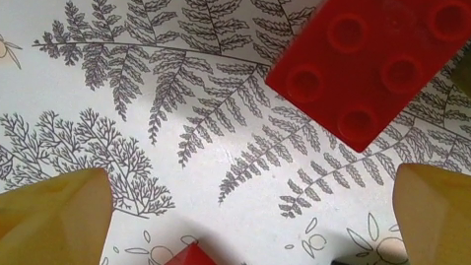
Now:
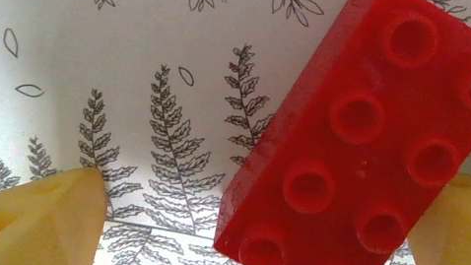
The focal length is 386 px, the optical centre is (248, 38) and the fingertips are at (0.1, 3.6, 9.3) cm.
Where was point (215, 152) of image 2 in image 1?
out of view
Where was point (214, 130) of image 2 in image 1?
out of view
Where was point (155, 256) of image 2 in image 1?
[190, 76]
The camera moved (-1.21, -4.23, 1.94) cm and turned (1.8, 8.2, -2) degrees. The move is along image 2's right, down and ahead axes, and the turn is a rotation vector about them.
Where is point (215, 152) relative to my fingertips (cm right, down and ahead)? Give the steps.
Match in image 1: out of view, so can't triangulate
Depth by eye ≈ 9.4 cm
Right of the camera = (x - centre x) · depth / focal length = (215 - 248) · 9.4 / 386 = -0.8 cm
Down from the camera = (y - centre y) · depth / focal length = (152 - 38) · 9.4 / 386 = 2.8 cm
From the fingertips = (right, down, depth) - fingertips = (-0.8, 2.8, 9.4) - (0.1, 3.6, 9.3) = (-0.9, -0.8, 0.1) cm
Between the fingers? yes
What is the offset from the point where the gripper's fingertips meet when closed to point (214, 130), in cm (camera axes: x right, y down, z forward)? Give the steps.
Match in image 1: out of view, so can't triangulate
Depth by eye ≈ 9.3 cm
Right of the camera = (x - centre x) · depth / focal length = (214 - 248) · 9.3 / 386 = -0.8 cm
Down from the camera = (y - centre y) · depth / focal length = (130 - 38) · 9.3 / 386 = 2.2 cm
From the fingertips = (right, down, depth) - fingertips = (-0.8, 2.2, 9.3) - (0.1, 3.6, 9.3) = (-0.9, -1.4, 0.0) cm
Between the fingers? maybe
